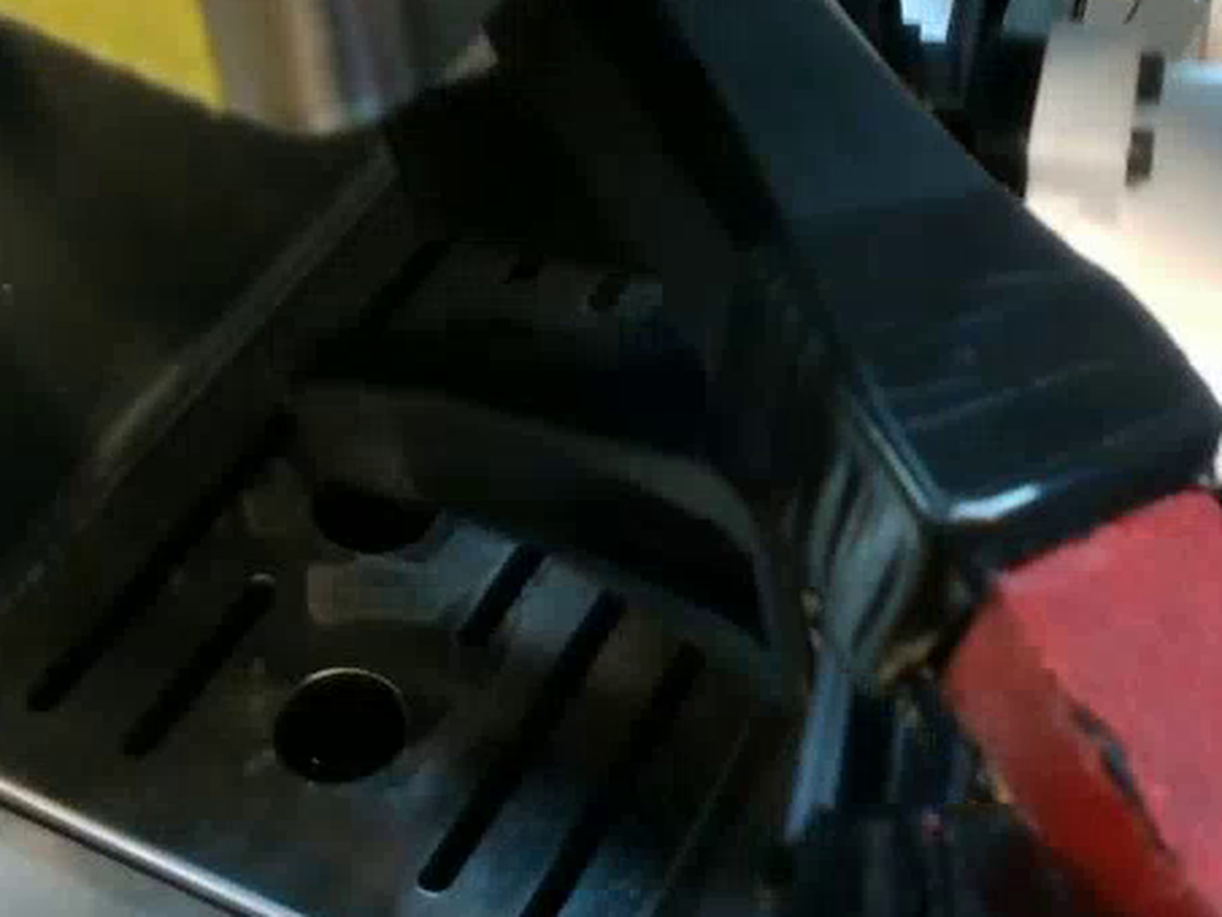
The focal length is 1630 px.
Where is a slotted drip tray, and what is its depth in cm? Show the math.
Location: (339, 707)
Opposite edges: (64, 582), (678, 865)
Size in the image = √((678 − 64)² + (865 − 582)²) = 676 px
True size ≈ 10.0 cm
Distance from the camera = focal length × true size ÷ size in the image = 1630 × 10.0 ÷ 676 = 24.1 cm
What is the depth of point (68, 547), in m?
0.247
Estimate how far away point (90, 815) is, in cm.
22.6
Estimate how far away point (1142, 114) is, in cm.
20.2
